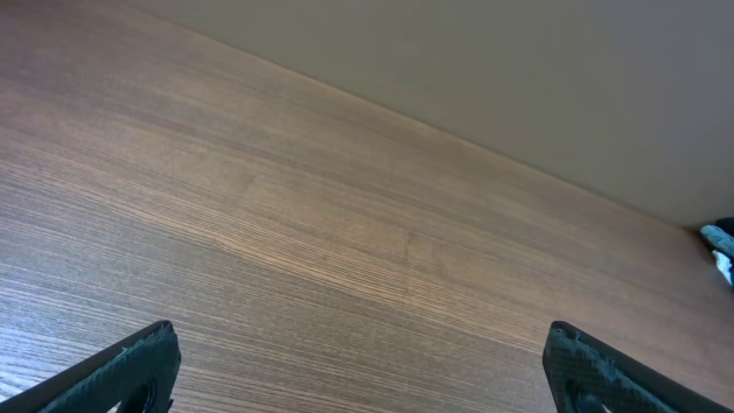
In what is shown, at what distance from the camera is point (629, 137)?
0.600 metres

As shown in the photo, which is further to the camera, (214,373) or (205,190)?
(205,190)

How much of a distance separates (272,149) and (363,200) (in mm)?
115

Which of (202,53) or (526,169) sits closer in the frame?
(202,53)

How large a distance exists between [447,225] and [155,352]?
0.372 m

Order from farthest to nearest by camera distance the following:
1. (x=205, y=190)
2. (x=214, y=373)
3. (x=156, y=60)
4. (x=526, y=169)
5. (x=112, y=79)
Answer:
(x=526, y=169) > (x=156, y=60) > (x=112, y=79) > (x=205, y=190) > (x=214, y=373)

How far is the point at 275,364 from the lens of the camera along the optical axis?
0.243m

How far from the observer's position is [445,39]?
537 mm

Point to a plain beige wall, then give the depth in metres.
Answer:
(517,65), 0.550 metres

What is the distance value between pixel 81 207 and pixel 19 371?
0.123m

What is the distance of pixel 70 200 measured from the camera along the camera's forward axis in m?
0.277

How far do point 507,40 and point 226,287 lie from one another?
49.0cm

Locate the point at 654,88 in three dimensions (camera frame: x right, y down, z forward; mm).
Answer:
(418, -172, 547)

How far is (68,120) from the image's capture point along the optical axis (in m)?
0.336

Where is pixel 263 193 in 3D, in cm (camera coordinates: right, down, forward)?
(-9.9, -1.3, 35.9)

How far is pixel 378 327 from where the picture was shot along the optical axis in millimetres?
293

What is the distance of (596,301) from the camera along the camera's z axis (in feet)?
1.391

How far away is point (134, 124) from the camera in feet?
1.203
